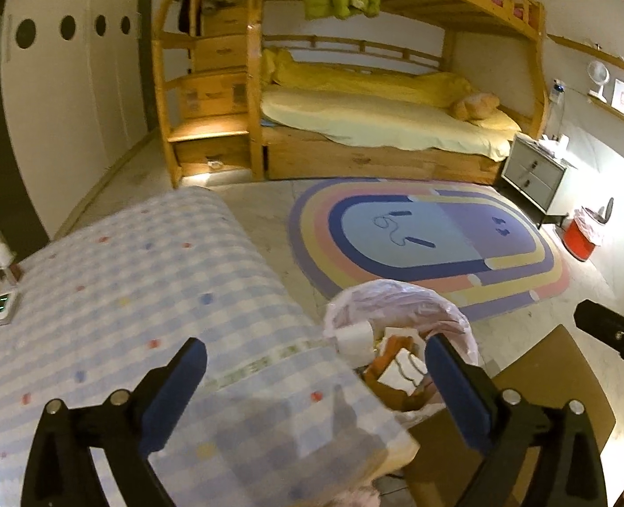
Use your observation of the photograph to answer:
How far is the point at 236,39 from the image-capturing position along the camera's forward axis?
134.5 centimetres

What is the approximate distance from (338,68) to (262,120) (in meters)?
1.518

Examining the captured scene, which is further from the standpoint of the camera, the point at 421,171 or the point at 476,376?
the point at 421,171

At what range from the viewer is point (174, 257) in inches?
11.80

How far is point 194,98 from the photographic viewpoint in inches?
50.24

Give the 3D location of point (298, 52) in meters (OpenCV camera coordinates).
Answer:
(-0.125, -1.832, 1.983)

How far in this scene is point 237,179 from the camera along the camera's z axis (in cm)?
135.3

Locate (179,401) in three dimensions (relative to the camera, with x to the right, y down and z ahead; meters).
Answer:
(-0.047, 0.052, 0.078)

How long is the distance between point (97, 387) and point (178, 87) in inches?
62.54

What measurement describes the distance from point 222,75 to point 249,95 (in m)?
0.412

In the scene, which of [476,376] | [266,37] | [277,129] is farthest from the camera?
[266,37]

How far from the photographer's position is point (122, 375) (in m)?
0.183

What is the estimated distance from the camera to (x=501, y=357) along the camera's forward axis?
64.7cm

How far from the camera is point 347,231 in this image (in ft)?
3.452

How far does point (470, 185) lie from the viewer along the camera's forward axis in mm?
1481

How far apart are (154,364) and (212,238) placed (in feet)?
0.586

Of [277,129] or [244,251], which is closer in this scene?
[244,251]
